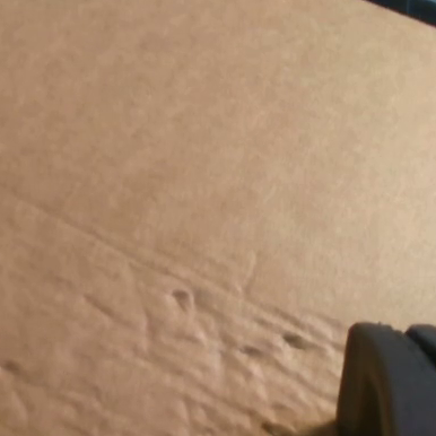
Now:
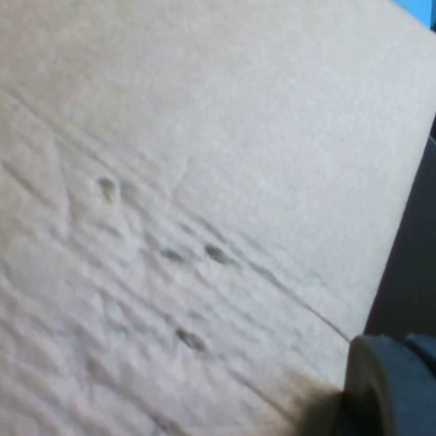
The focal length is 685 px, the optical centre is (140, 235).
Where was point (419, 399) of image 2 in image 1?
on the gripper
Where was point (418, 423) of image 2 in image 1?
on the gripper
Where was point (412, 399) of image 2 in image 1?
on the gripper
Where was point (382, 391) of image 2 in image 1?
on the gripper
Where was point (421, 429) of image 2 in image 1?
on the gripper
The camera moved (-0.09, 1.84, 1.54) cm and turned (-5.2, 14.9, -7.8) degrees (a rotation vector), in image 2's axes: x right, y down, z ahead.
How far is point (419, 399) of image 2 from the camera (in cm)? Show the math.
Same point in image 1: it moves with the camera, so can't triangulate
Depth ≈ 9.1 cm
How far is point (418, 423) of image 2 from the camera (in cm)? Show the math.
Same point in image 1: it moves with the camera, so can't triangulate
Depth ≈ 8.5 cm
